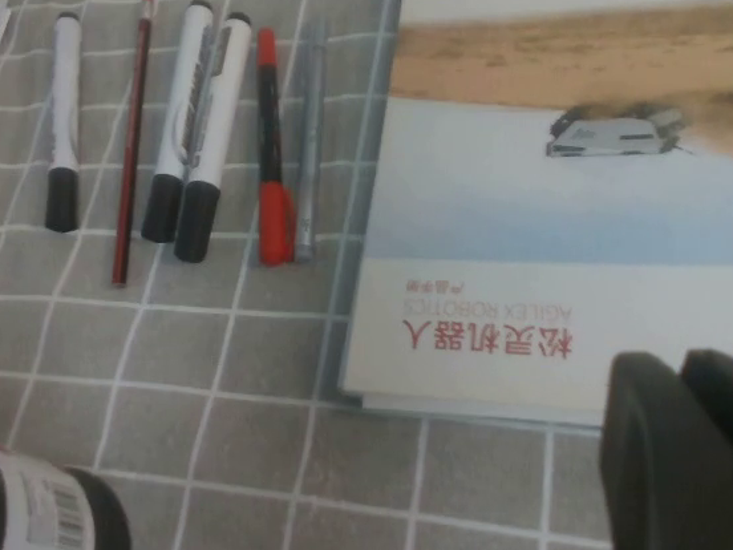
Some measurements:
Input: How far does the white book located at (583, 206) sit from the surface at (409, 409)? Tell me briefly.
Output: distance from the surface at (409, 409) to the white book located at (583, 206) is roughly 4.2 in
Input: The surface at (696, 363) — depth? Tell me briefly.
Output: The estimated depth of the surface at (696, 363) from the camera is 4.4 in.
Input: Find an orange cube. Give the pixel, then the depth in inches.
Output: I'd need a view that shows the orange cube, and this one doesn't.
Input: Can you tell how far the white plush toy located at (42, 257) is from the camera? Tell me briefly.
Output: This photo doesn't show any white plush toy.
